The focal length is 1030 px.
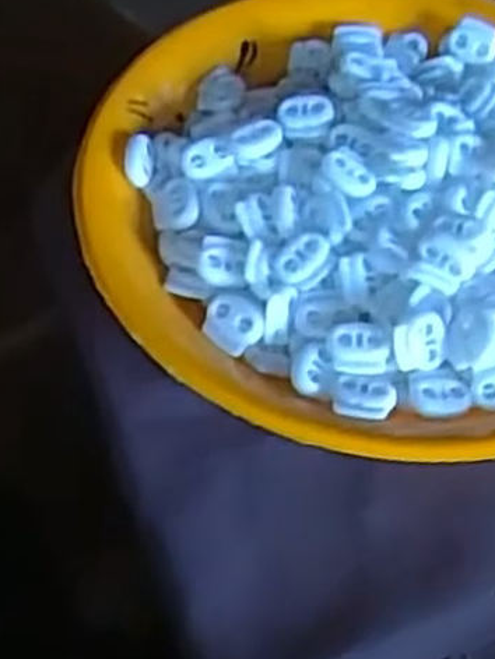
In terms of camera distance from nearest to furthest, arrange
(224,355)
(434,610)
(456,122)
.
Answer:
(434,610), (224,355), (456,122)

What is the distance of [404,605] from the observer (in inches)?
13.02

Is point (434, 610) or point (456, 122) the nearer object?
point (434, 610)

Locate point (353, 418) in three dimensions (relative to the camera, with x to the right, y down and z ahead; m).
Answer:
(0.035, 0.029, 0.339)

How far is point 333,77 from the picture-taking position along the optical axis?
42.6 centimetres

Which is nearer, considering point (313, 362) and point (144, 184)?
point (313, 362)

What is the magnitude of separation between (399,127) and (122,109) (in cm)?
11.2

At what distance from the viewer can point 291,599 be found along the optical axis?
1.090ft

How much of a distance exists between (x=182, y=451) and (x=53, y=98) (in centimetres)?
65.0

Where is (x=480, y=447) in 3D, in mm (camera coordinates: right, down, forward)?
(75, 38, 327)

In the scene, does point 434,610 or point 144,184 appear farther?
point 144,184

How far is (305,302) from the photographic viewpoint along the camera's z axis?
1.194ft

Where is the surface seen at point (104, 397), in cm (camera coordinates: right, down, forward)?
(-5.2, 2.5, 37.8)

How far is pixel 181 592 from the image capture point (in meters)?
0.341

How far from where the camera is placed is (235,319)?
363 millimetres

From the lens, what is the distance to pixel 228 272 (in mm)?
371

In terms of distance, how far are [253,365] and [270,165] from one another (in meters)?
0.084

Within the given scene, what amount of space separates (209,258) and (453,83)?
0.494 feet

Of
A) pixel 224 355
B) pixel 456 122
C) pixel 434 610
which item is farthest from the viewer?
pixel 456 122

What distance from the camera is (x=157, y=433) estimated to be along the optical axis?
1.217 ft

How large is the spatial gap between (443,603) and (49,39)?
2.331 feet

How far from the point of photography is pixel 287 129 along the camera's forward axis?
0.402 meters

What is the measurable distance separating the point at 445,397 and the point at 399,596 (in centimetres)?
6.8
